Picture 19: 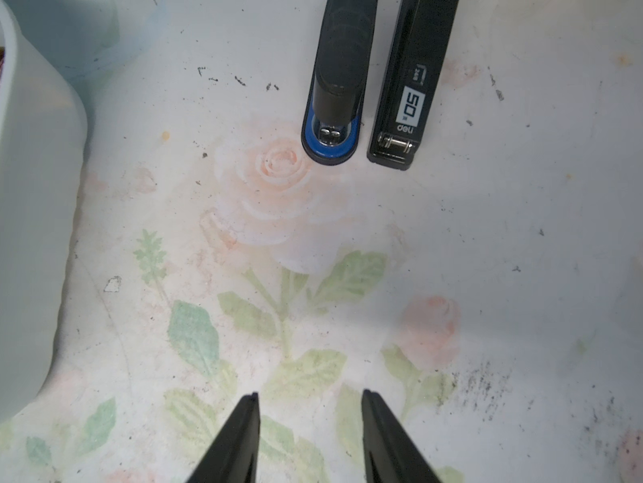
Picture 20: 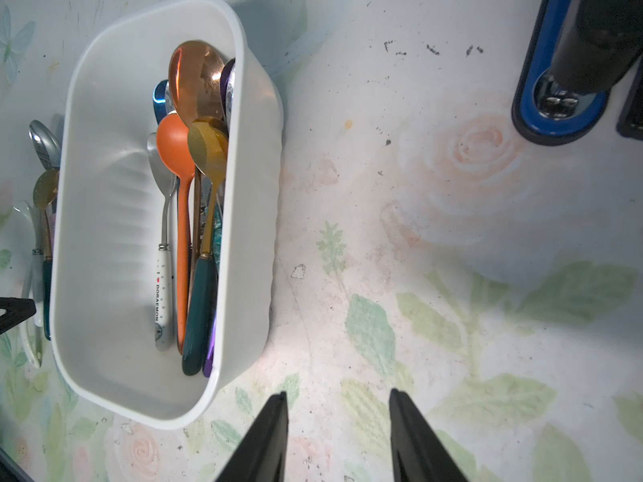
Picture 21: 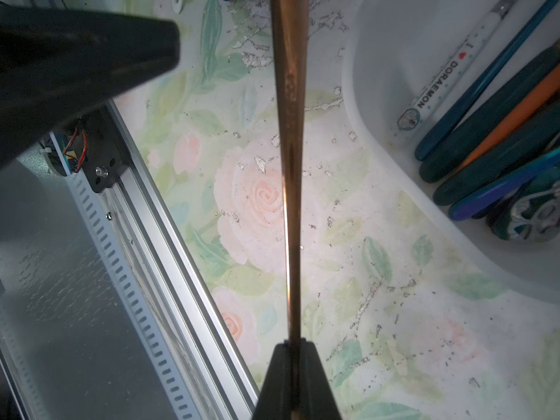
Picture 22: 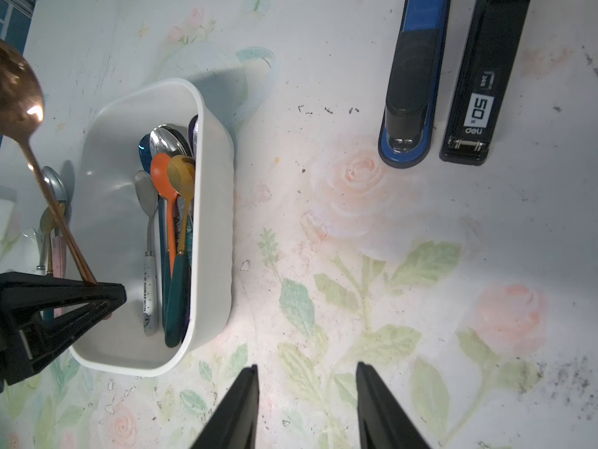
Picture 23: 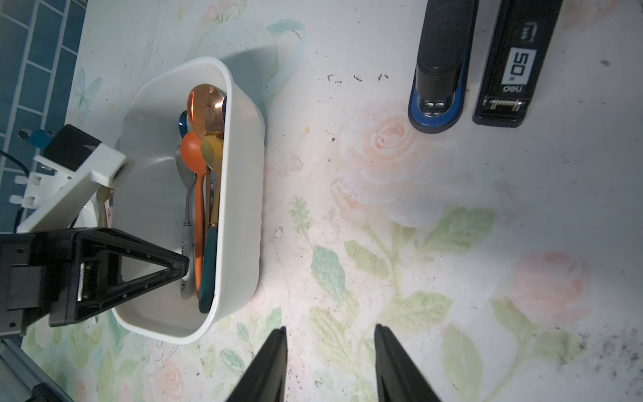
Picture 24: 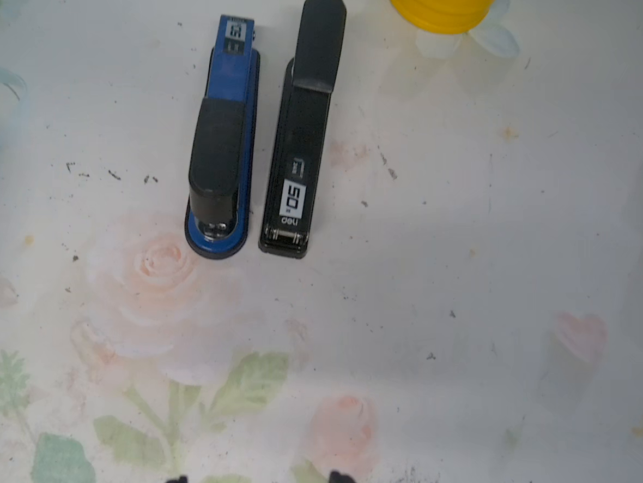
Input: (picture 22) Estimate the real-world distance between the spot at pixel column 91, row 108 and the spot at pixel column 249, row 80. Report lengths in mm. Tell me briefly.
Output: Looks like 290 millimeters.
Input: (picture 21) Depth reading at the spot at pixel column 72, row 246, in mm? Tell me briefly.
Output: Roughly 341 millimeters.
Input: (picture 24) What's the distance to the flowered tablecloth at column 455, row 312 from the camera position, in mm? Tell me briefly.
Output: The camera is 267 millimeters from the flowered tablecloth at column 455, row 312.
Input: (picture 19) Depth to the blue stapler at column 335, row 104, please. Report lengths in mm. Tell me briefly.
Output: 154 millimeters or so.
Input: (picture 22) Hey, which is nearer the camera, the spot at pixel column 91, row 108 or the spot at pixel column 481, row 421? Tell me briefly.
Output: That would be the spot at pixel column 481, row 421.
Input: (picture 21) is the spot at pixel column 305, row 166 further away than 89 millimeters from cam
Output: yep
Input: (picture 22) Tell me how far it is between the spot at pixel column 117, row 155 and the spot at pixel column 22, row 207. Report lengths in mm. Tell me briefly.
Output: About 288 millimeters.
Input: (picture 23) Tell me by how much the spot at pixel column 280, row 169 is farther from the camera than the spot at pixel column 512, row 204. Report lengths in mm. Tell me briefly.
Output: Around 84 millimeters deeper.
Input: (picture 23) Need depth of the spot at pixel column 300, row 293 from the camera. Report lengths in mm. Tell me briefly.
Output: About 223 millimeters.
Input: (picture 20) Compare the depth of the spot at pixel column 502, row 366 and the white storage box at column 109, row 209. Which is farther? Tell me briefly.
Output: Looks like the white storage box at column 109, row 209.
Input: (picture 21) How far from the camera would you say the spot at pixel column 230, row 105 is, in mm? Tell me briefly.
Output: That's 222 millimeters.
